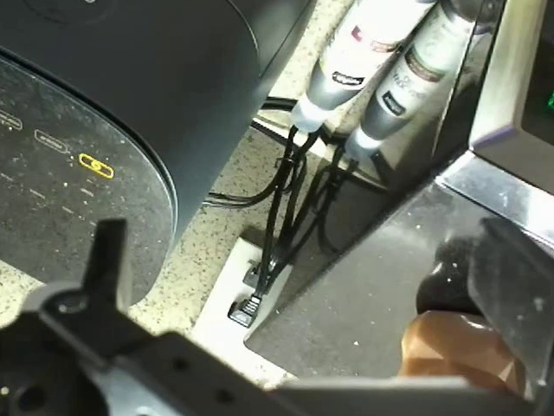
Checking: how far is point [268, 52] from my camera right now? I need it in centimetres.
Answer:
about 47.1 centimeters
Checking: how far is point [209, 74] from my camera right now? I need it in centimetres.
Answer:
about 40.5 centimeters
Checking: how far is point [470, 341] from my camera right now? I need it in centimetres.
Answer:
about 35.6 centimeters
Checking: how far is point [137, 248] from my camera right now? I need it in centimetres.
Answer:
about 43.1 centimeters
